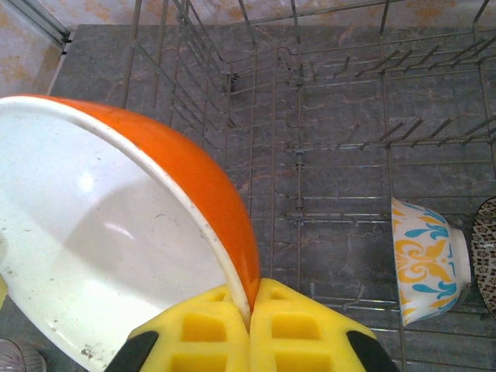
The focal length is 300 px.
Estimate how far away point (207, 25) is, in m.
0.54
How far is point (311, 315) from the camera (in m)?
0.07
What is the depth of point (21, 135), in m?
0.10
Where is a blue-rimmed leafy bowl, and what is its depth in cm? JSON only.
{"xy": [431, 253], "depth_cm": 24.3}
